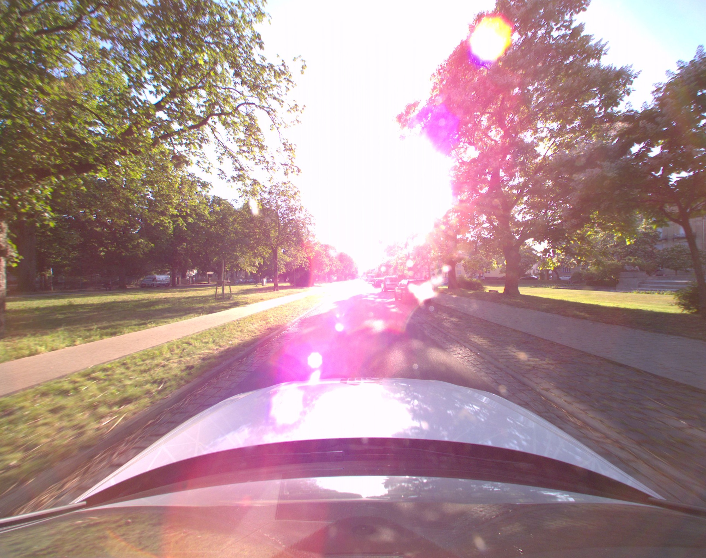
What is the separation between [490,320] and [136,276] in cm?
6888

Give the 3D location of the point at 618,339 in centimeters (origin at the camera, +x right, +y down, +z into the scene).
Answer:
(569, 134, 576)

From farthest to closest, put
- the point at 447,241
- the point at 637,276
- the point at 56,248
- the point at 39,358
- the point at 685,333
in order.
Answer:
the point at 637,276, the point at 447,241, the point at 56,248, the point at 685,333, the point at 39,358

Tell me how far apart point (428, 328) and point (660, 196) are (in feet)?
25.4

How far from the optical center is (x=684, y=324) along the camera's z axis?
20.6ft

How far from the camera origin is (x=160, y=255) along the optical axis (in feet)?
111

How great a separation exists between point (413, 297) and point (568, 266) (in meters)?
74.4

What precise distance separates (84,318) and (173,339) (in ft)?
19.5

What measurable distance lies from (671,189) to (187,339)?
50.7ft

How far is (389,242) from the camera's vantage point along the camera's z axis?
43086 millimetres

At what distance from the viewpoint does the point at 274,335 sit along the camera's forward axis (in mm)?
7336

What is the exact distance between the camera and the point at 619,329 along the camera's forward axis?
670cm

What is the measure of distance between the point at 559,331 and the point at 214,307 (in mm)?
13319

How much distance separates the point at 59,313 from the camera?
33.3 feet

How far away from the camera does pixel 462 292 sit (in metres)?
20.5

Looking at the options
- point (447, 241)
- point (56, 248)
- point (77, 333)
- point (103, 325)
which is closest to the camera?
point (77, 333)

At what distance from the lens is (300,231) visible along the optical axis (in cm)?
2288

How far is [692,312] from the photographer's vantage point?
24.1 feet

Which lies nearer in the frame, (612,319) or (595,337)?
(595,337)

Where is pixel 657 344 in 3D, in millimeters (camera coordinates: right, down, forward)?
(5951, 1312, 5241)

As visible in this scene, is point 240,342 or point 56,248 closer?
point 240,342

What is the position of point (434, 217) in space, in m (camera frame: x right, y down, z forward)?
(4.63, -3.63, 16.09)

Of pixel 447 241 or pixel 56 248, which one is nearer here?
pixel 56 248
